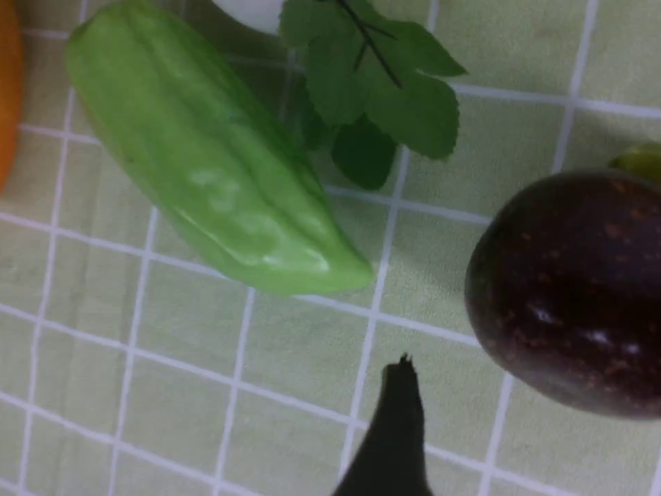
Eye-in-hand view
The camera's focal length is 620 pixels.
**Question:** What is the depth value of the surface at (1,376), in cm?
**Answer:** It's roughly 28 cm from the lens.

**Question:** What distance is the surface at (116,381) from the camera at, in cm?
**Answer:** 26 cm or so.

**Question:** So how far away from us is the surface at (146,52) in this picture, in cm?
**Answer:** Maybe 20 cm.

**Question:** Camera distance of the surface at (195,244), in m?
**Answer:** Depth: 0.20 m.

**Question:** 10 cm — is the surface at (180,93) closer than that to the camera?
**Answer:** Nope.

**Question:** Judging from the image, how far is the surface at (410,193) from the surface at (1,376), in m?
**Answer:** Straight line: 0.21 m.

